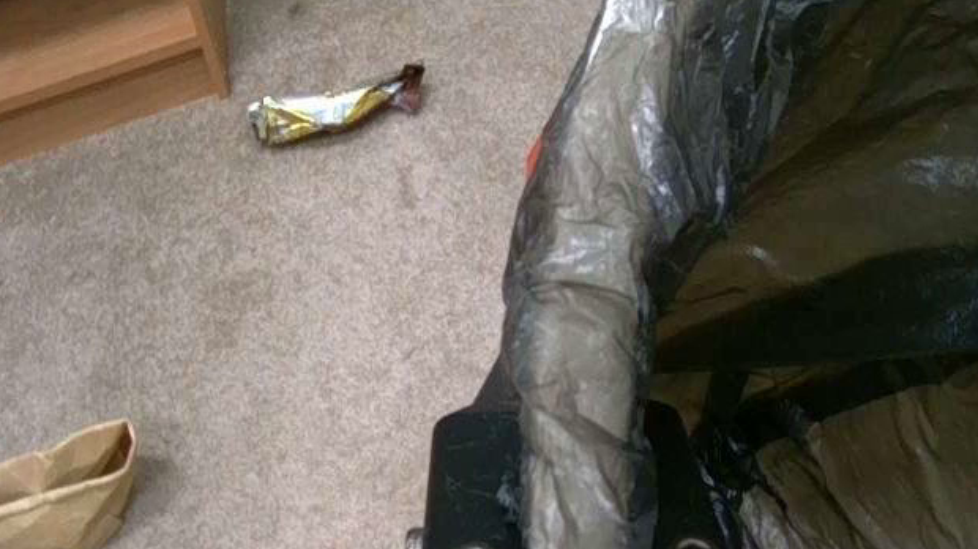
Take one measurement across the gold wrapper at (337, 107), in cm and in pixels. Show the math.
Real size ≈ 20.7 cm
Edges: (250, 128), (420, 89)
Size in the image = √((420 - 250)² + (128 - 89)²) = 174 px
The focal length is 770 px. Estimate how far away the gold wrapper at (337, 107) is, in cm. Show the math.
Depth = focal length · real size / size in the image = 770 · 20.7 / 174 = 91.6 cm
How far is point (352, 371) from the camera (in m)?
0.743
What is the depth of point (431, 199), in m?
0.848
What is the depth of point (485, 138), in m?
0.882
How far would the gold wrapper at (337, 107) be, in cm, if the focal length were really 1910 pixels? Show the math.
Depth = focal length · real size / size in the image = 1910 · 20.7 / 174 = 227.2 cm
